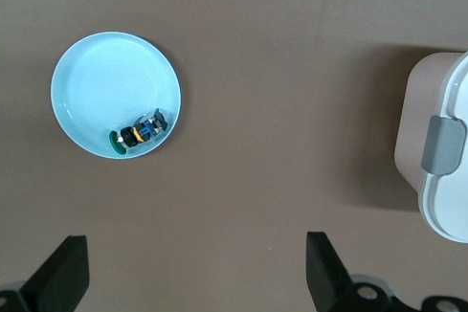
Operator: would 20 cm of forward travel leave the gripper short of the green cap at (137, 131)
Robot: Yes.
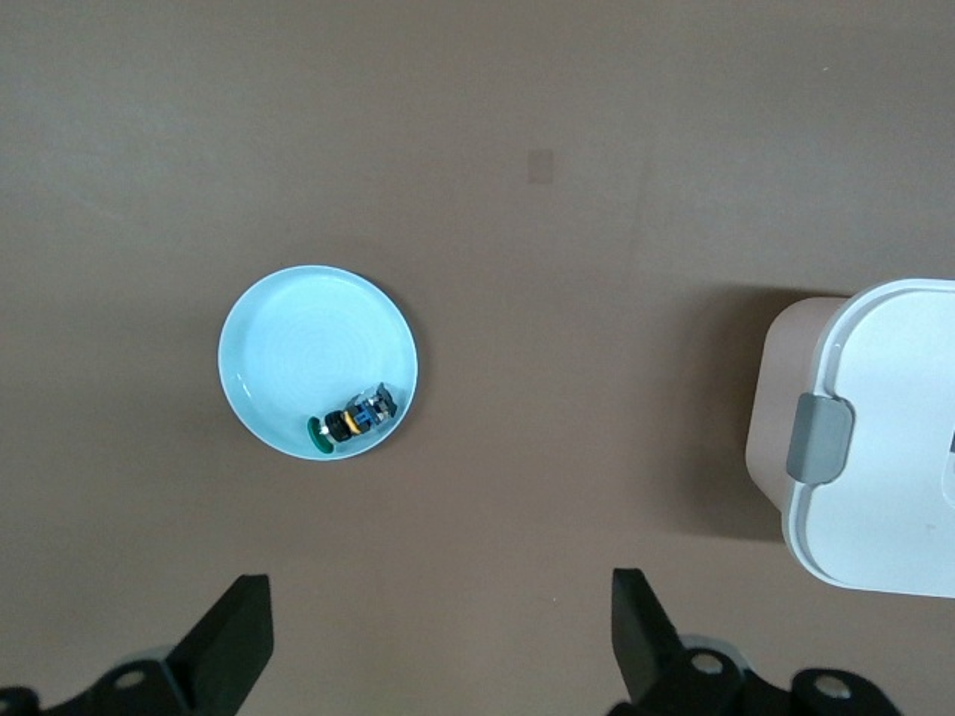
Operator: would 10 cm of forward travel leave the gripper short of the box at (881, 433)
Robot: Yes.
